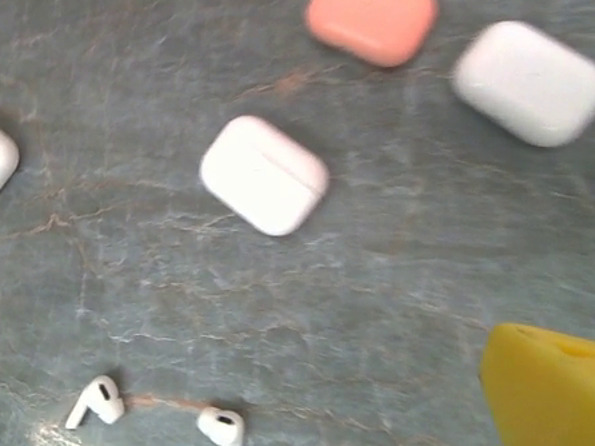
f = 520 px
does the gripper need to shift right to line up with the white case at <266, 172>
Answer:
yep
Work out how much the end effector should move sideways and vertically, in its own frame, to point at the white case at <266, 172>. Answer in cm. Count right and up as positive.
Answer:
2, -5
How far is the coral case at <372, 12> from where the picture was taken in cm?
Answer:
26
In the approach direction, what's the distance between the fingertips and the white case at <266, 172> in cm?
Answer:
15
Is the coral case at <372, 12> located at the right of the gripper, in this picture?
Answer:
yep
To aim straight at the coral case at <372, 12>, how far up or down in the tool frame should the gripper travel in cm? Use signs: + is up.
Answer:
2
